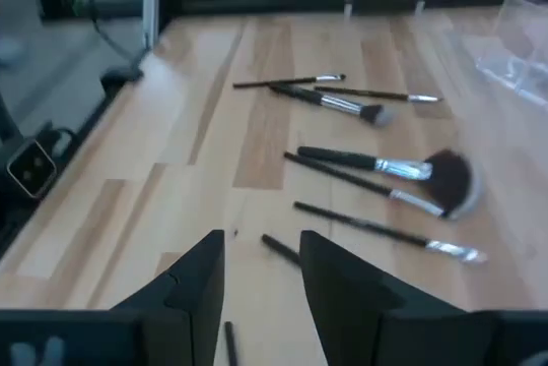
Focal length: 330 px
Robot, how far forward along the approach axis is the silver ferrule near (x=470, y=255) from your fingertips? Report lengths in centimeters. 10.9 cm in the pointing direction.
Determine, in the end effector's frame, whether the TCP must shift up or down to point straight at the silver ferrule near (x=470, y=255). You'd move down.
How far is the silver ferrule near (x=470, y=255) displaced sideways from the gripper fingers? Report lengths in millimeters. From here, 164 mm right.
